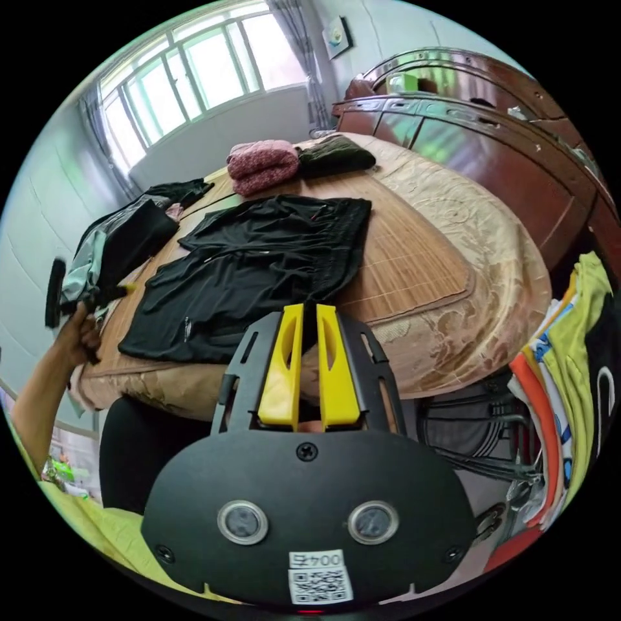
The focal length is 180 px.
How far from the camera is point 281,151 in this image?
0.64 metres

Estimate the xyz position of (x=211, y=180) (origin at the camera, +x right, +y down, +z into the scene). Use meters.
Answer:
(-0.905, -1.244, 1.273)

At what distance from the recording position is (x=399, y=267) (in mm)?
377

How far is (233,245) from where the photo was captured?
21.13 inches

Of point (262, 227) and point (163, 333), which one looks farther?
point (262, 227)

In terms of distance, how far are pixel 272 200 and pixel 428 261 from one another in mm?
590

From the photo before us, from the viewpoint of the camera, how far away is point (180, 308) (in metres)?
0.45

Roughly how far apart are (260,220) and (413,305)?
0.57m

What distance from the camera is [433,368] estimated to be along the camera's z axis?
1.060ft

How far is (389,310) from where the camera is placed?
12.97 inches

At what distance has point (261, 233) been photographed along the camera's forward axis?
0.55 metres

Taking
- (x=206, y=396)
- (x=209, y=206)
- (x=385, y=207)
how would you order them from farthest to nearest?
(x=209, y=206), (x=385, y=207), (x=206, y=396)

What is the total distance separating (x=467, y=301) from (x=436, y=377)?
178 millimetres

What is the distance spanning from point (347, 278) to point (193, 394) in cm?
44.7

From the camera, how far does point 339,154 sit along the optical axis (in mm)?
674

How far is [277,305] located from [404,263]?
0.997ft

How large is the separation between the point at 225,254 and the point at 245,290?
7.91 inches

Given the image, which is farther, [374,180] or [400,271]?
[374,180]

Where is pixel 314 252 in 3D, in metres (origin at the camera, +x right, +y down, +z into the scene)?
(0.015, -0.151, 0.429)

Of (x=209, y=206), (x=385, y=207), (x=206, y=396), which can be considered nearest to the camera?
(x=206, y=396)

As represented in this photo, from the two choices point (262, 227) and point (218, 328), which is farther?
point (262, 227)

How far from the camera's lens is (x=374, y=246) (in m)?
0.43

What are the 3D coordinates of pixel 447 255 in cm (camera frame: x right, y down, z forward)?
(34.5, -14.5, 35.8)
